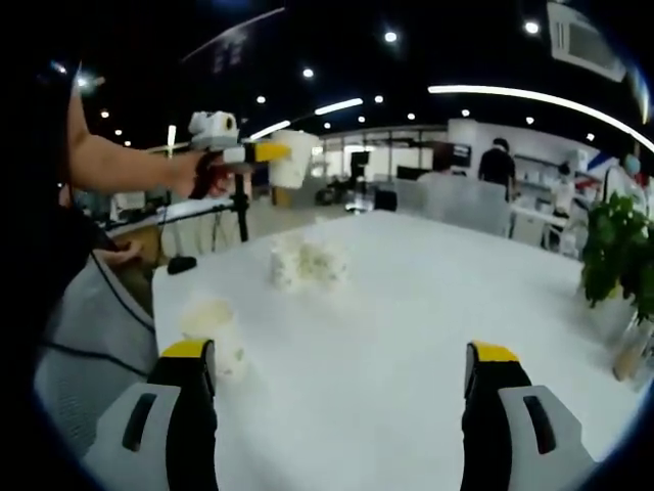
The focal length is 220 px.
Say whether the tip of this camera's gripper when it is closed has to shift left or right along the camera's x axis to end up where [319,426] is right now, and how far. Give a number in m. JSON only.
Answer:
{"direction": "left", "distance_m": 0.030}

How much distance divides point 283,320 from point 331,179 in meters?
5.40

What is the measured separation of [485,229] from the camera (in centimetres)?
90.5

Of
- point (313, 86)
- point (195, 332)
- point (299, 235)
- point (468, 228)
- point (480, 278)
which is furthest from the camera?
point (313, 86)

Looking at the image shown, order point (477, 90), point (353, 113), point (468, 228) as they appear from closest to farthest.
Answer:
point (468, 228) < point (477, 90) < point (353, 113)

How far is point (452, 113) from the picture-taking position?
12.488ft

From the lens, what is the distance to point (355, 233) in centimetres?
81.8

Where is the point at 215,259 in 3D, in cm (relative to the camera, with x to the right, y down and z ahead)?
(-36.6, 3.1, 57.4)

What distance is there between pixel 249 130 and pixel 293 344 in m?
6.25

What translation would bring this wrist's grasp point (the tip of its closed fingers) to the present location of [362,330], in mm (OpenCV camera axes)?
(27, 72, 191)

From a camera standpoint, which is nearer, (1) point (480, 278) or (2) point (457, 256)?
(1) point (480, 278)

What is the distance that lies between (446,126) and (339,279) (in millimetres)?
5402

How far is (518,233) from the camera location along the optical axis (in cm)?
192.0

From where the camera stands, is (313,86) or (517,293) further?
(313,86)

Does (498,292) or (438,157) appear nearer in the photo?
(498,292)

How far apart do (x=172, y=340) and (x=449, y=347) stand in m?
0.43

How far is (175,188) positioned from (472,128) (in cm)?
532.9

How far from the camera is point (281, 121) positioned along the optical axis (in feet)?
15.88

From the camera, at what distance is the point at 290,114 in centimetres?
458.6

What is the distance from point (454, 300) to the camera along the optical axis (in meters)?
0.39

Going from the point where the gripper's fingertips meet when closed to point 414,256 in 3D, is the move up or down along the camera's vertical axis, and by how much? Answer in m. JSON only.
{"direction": "up", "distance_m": 0.034}

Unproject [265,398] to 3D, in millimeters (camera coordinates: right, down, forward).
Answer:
(-83, 171, 195)

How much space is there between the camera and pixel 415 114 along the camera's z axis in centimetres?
434.7

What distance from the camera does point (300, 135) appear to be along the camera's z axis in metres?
0.27

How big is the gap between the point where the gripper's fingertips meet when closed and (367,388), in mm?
142

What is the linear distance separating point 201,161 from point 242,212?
22.86 inches

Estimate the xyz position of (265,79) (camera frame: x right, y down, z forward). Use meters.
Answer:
(-1.291, -3.020, 2.820)
